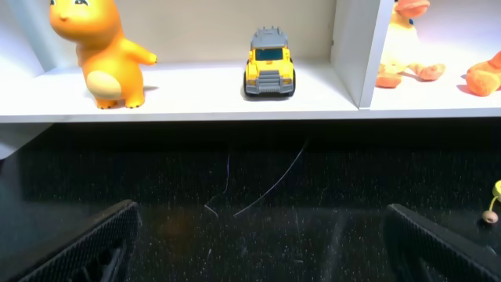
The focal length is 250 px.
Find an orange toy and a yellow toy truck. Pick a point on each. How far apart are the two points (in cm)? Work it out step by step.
Orange toy: at (484, 73), depth ≈ 30.2 cm
Yellow toy truck: at (270, 73), depth ≈ 30.7 cm
Difference in the image plane ≈ 25.6 cm
Depth difference = 30.7 − 30.2 = 0.5 cm
Distance = √(difference in the image plane² + depth difference²) = √(25.6² + 0.5²) = 25.6 cm
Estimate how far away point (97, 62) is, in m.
0.29
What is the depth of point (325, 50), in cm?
45.5
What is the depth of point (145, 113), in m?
0.32
